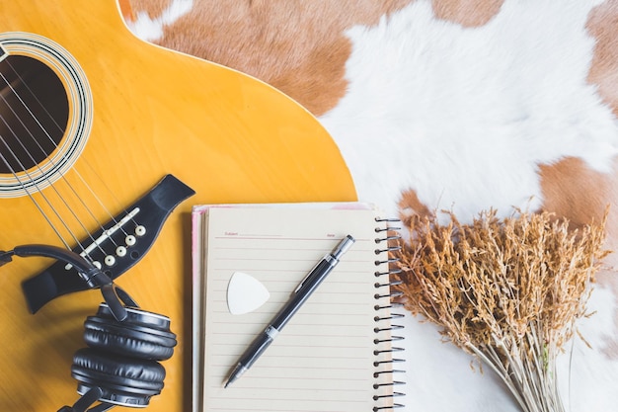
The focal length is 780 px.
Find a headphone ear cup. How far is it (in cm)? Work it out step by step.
Location: (117, 376)
Edge pixels: (71, 366), (162, 387)
Apparent span = sqrt((162 - 71)^2 + (387 - 366)^2) = 93 px
Actual span: about 6.5 cm
Depth = focal length * actual span / apparent span = 780 * 6.5 / 93 = 54.5 cm
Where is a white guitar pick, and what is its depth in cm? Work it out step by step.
Location: (245, 293)
Edge pixels: (227, 298), (266, 288)
Apparent span = sqrt((266 - 227)^2 + (298 - 288)^2) = 40 px
Actual span: about 3.1 cm
Depth = focal length * actual span / apparent span = 780 * 3.1 / 40 = 60.5 cm
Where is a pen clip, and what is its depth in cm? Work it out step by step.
Location: (312, 271)
Edge pixels: (294, 292), (330, 254)
Apparent span = sqrt((330 - 294)^2 + (292 - 254)^2) = 52 px
Actual span: about 4.1 cm
Depth = focal length * actual span / apparent span = 780 * 4.1 / 52 = 61.5 cm
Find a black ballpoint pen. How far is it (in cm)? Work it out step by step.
Location: (290, 308)
Edge pixels: (225, 385), (349, 235)
Apparent span = sqrt((349 - 225)^2 + (385 - 235)^2) = 195 px
Actual span: about 15.1 cm
Depth = focal length * actual span / apparent span = 780 * 15.1 / 195 = 60.4 cm
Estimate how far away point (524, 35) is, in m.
0.724
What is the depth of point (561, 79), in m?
0.718
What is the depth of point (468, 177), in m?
0.714
